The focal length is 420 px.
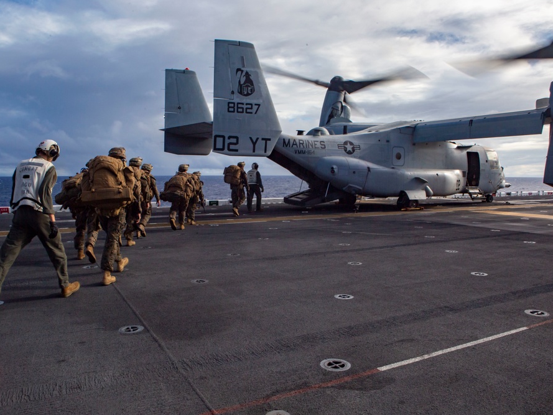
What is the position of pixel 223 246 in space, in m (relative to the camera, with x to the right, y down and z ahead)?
(-1.16, 0.85, 9.08)

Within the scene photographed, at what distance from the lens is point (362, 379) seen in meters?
3.13

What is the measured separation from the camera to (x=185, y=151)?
54.3 ft

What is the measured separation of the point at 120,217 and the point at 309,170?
1183 centimetres

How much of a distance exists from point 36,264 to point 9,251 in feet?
9.64

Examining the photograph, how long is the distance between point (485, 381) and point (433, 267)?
13.3 ft

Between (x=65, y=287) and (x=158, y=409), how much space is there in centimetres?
319

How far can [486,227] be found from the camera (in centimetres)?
1232

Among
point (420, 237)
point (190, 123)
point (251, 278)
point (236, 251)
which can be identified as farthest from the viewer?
point (190, 123)

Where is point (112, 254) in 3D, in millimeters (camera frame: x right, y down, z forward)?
(-2381, 678, 6083)

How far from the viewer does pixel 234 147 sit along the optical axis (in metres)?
14.7

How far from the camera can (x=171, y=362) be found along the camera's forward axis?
3.43m

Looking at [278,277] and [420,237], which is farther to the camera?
[420,237]

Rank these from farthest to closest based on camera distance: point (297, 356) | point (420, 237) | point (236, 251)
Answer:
point (420, 237) > point (236, 251) > point (297, 356)

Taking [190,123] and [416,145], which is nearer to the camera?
[190,123]

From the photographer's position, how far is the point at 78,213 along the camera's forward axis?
8.08m

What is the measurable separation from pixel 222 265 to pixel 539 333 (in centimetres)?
469

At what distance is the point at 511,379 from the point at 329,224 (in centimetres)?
1011

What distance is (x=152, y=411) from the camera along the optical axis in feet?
8.87

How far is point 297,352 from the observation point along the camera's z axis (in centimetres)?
363

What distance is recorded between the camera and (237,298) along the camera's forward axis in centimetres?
526

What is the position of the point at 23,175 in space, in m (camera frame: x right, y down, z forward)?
(-2.92, -0.38, 4.84)

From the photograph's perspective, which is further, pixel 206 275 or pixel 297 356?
pixel 206 275
